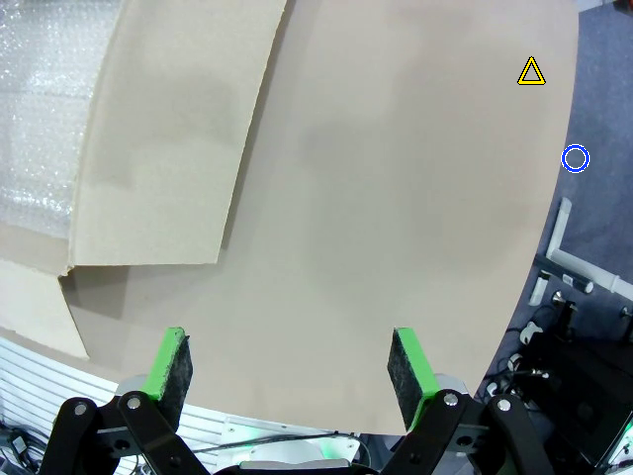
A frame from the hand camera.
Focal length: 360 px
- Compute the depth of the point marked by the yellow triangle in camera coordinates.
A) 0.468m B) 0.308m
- B) 0.308m
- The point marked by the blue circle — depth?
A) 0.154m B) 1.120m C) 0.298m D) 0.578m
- B) 1.120m
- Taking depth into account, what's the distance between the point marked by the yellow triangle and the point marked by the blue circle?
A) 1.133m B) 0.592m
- A) 1.133m
